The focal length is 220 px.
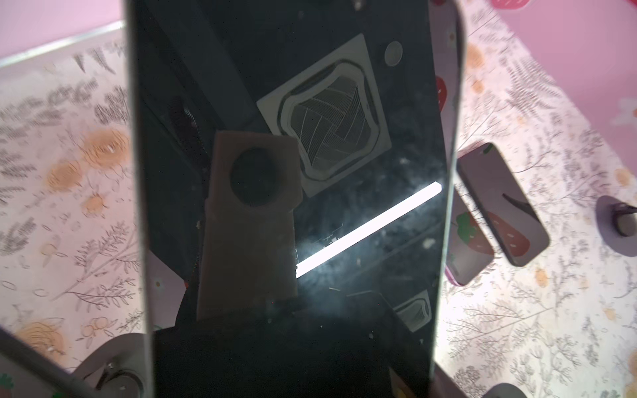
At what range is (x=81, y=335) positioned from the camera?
17.9cm

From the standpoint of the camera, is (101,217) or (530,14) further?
(530,14)

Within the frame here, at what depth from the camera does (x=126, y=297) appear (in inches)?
7.50

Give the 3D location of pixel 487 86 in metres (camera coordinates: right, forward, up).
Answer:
(0.260, 0.326, 0.164)

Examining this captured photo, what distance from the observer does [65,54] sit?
8.98 inches

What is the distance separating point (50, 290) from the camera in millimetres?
182

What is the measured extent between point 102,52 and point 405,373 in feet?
1.166

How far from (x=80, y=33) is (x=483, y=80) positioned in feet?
1.652

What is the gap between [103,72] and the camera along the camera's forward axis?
229mm

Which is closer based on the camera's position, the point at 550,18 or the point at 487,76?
the point at 487,76

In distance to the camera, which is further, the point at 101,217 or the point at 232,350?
the point at 101,217

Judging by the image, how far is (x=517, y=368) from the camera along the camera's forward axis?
239 millimetres

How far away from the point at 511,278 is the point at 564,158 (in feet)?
0.670

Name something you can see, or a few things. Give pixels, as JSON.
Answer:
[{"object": "phone", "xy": [292, 173]}]

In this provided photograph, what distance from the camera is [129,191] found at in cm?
20.9

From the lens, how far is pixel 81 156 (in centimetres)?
20.8

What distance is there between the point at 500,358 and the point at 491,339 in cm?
1.9

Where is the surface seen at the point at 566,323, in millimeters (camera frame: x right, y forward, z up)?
(303, 262, -129)
